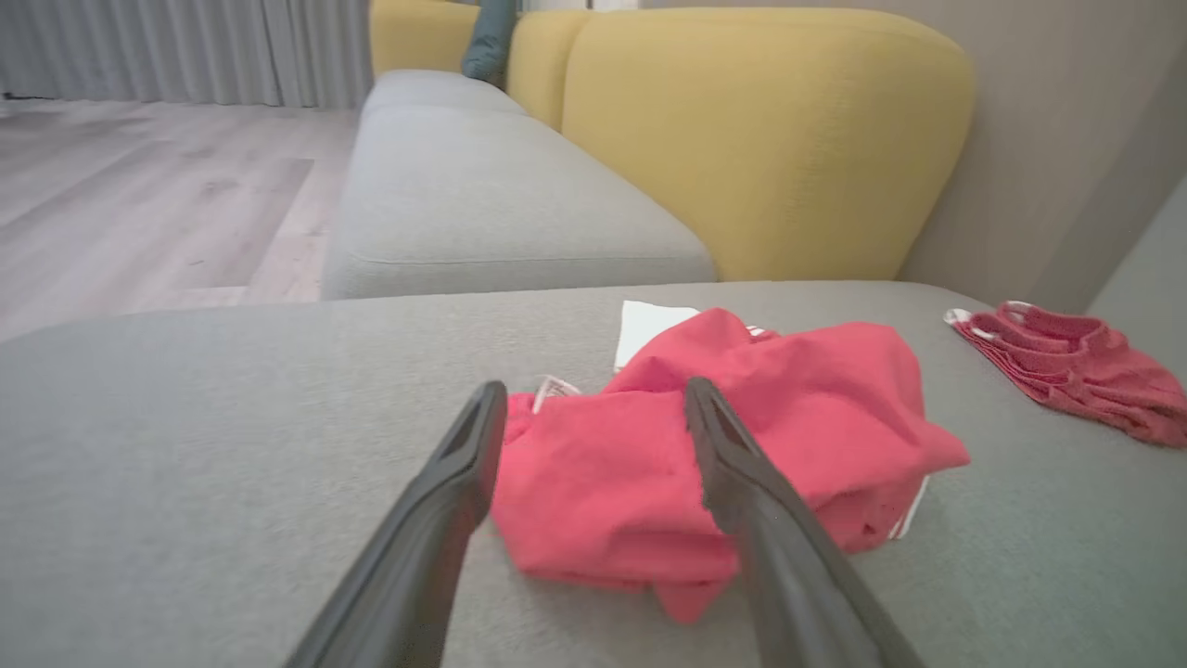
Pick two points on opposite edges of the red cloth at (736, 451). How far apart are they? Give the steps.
Real size ≈ 18.1 cm
Endpoints: (508, 549), (919, 374)
Size in the image = sqrt((919 - 508)^2 + (549 - 374)^2) = 447 px
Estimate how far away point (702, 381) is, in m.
0.10
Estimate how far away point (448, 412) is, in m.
0.27
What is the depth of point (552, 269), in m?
0.60
